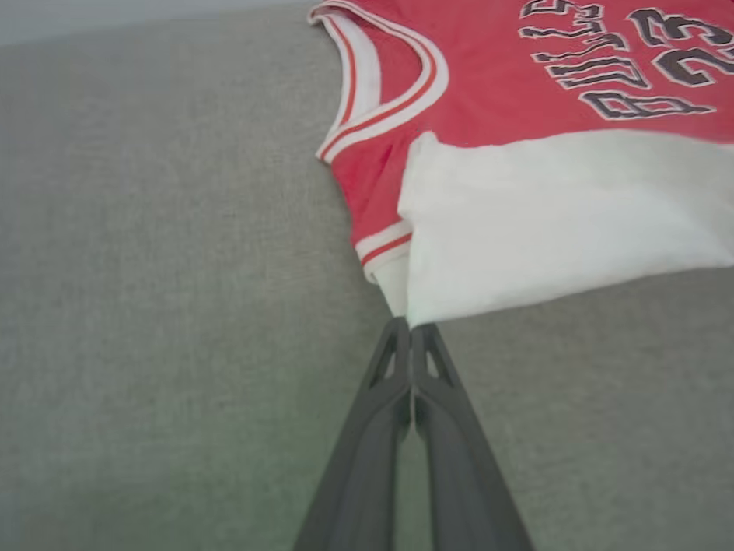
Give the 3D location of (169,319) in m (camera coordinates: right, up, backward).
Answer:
(-0.080, -0.018, -0.165)

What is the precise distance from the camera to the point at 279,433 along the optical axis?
144 millimetres

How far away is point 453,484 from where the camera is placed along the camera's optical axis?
0.191 ft

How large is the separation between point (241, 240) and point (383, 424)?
0.13 metres

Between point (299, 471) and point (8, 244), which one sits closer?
point (299, 471)

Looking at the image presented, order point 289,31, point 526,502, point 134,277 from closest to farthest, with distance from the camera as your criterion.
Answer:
1. point 526,502
2. point 134,277
3. point 289,31

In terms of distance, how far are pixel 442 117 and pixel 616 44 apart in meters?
0.14

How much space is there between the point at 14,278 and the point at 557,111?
0.28m

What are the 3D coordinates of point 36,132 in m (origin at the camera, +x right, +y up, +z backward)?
(-0.189, 0.082, -0.230)

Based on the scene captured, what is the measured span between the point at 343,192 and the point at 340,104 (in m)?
0.07

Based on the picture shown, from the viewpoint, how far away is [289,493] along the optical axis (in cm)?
13.7

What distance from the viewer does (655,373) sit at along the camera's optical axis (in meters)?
0.14

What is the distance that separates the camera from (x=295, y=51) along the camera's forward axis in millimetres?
246

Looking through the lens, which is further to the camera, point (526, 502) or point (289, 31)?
point (289, 31)

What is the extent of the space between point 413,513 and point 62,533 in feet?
0.40

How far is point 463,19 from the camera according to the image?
243mm

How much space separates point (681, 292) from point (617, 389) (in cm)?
5.5

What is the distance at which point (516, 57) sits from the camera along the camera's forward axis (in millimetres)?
218

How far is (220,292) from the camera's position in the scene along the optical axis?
168 millimetres

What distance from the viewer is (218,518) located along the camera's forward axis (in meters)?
0.14

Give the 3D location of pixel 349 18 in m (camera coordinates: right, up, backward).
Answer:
(-0.012, 0.176, -0.255)

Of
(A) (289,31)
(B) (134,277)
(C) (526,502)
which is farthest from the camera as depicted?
(A) (289,31)
